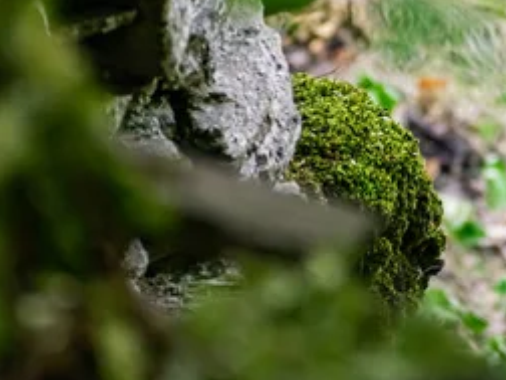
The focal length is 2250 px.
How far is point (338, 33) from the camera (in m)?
2.692
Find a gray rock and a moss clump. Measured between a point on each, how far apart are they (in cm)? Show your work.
Gray rock: pixel (237, 55), depth ≈ 179.5 cm
Moss clump: pixel (370, 183), depth ≈ 191.8 cm
Gap in the image plane ≈ 14.8 cm
Depth gap = 191.8 - 179.5 = 12.3 cm
Distance = √(gap in the image plane² + depth gap²) = √(14.8² + 12.3²) = 19.2 cm
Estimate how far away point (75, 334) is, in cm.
105.8
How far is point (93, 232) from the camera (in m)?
1.075
